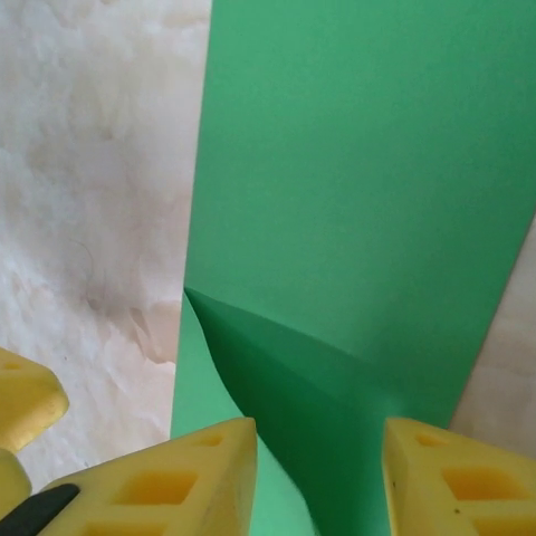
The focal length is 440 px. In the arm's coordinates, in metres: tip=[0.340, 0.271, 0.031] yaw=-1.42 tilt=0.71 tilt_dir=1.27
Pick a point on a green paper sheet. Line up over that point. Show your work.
Green paper sheet: at (381, 136)
Where the gripper would land: (371, 404)
Gap right in the picture: about 0.003 m
Gap up in the picture: about 0.063 m
Picture right, in the arm's axes = (cos(yaw), sin(yaw)) = (cos(-1.42), sin(-1.42)) = (0.150, -0.989)
Picture up, in the arm's axes = (-sin(yaw), cos(yaw)) = (0.989, 0.150)
Move = gap right * picture right + gap up * picture up = 0.003 * (0.150, -0.989) + 0.063 * (0.989, 0.150) = (0.063, 0.006) m
Target = tip + move = (0.340, 0.271) + (0.063, 0.006) = (0.403, 0.277) m
Distance to move = sqrt(0.063^2 + 0.006^2) = 0.063 m
Lined up already (within 0.02 m)? 0.063 >= 0.02, so no
